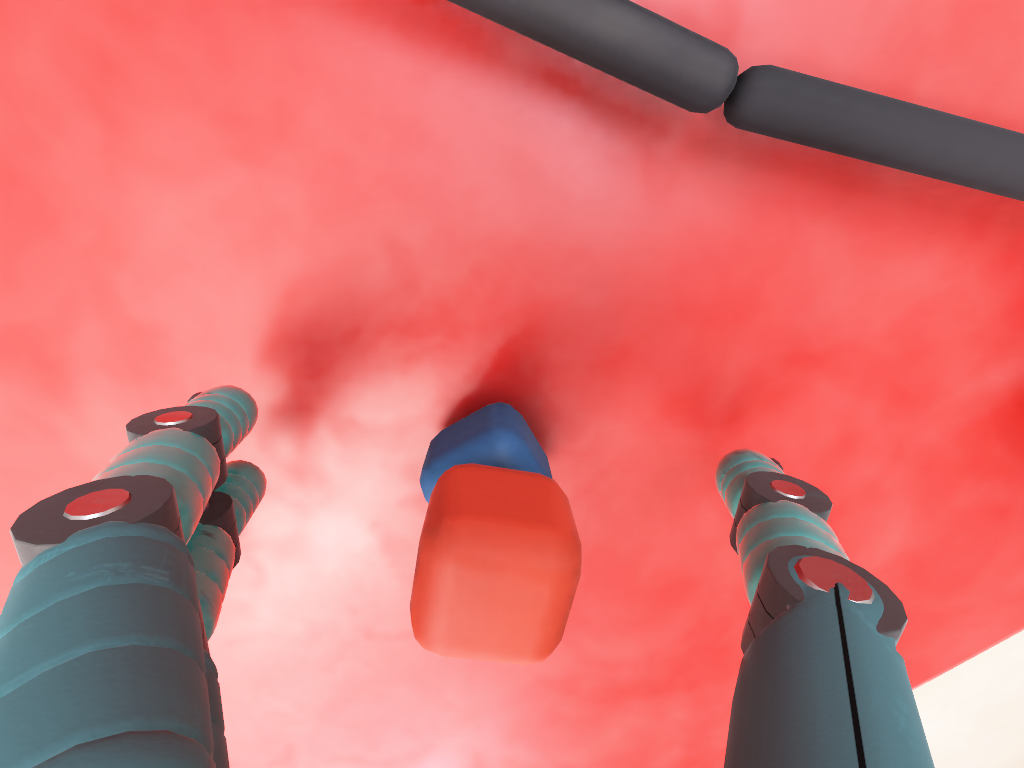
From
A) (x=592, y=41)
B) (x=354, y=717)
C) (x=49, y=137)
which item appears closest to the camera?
(x=592, y=41)

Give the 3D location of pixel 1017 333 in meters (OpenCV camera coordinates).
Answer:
(0.170, -0.017, 0.144)

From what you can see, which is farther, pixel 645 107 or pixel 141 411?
pixel 141 411

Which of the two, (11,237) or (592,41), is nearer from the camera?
(592,41)

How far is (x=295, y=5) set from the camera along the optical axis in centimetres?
10.9

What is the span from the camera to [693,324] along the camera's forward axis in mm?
139

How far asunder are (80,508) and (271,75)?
0.11m

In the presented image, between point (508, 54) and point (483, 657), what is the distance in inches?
5.77

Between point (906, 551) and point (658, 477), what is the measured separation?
4.35 inches

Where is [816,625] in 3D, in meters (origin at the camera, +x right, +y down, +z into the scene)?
(0.045, 0.036, 0.064)

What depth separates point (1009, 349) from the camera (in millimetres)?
146

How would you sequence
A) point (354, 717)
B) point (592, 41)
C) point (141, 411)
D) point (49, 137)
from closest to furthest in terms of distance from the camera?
point (592, 41) → point (49, 137) → point (141, 411) → point (354, 717)

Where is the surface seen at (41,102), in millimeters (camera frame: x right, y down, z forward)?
(-124, -74, 113)

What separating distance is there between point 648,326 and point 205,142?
138mm

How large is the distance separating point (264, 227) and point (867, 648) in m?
0.16

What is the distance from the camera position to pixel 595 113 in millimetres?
119

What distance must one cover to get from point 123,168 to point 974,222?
0.25 meters

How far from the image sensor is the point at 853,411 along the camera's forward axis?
0.495 ft

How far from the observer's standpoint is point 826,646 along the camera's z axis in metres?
0.06

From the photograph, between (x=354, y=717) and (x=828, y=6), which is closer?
(x=828, y=6)

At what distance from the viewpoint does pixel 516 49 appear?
0.11 metres

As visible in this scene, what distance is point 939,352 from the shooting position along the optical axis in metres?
0.14

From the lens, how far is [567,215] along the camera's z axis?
0.416ft
